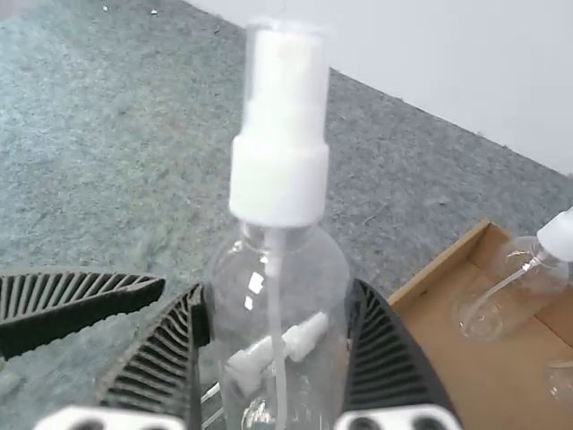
1. Camera distance of the spot at pixel (111, 168)?
(A) 43.6 centimeters
(B) 66.6 centimeters
A
2. Are the camera and the spot at pixel (392, 331) separated by more than 7 centimeters?
(A) Yes
(B) No
A
3. how far is the spot at pixel (392, 331) from the spot at pixel (500, 339) in real life
(A) 31.5 centimeters
(B) 15.2 centimeters
A
